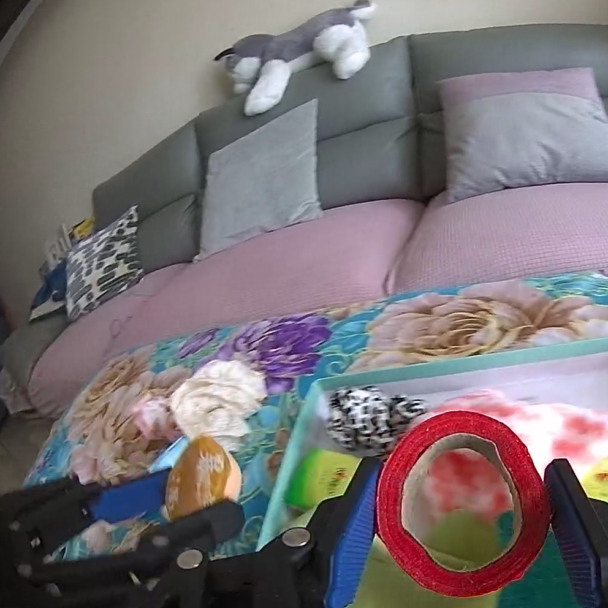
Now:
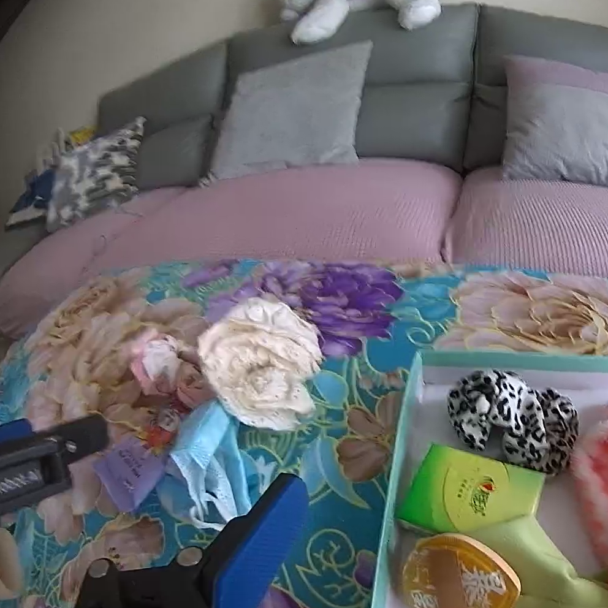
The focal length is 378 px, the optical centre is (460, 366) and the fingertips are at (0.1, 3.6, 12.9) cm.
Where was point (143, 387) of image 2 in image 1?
[145, 435]
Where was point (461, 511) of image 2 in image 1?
[320, 493]
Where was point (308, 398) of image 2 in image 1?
[245, 426]
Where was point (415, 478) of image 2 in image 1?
[297, 474]
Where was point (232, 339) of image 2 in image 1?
[193, 392]
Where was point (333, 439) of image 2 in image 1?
[266, 454]
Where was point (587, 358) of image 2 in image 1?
[458, 361]
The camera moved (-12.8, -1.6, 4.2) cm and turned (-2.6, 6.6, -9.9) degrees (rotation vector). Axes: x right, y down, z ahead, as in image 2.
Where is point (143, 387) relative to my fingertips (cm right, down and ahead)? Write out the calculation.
Match in image 1: (145, 435)
Lens distortion: too large to triangulate
Depth by eye ~ 19.1 cm
Right of the camera ~ -21.8 cm
Down from the camera ~ 1.4 cm
Offset = (right, down, depth) - fingertips = (-21.8, 1.4, 19.1) - (0.1, 3.6, 12.9) = (-21.9, -2.2, 6.2) cm
Between the fingers? no
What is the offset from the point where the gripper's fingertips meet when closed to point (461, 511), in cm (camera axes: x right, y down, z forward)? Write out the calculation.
Match in image 1: (320, 493)
Lens distortion: too large to triangulate
Depth by eye ~ 17.2 cm
Right of the camera ~ 0.0 cm
Down from the camera ~ 6.9 cm
Offset = (right, down, depth) - fingertips = (0.0, 6.9, 17.2) - (0.1, 3.6, 12.9) = (-0.1, 3.3, 4.3) cm
Between the fingers? no
